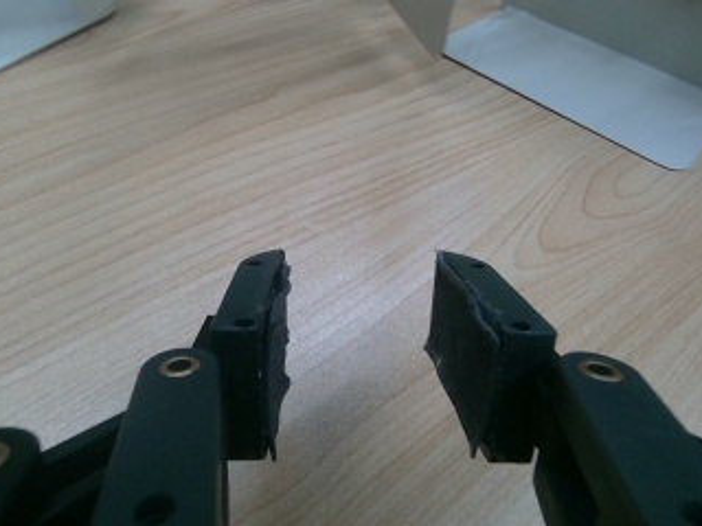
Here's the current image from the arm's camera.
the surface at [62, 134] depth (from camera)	18 cm
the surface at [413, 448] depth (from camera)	12 cm
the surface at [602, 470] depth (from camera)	6 cm
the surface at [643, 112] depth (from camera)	24 cm
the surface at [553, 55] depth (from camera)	27 cm
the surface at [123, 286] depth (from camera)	14 cm
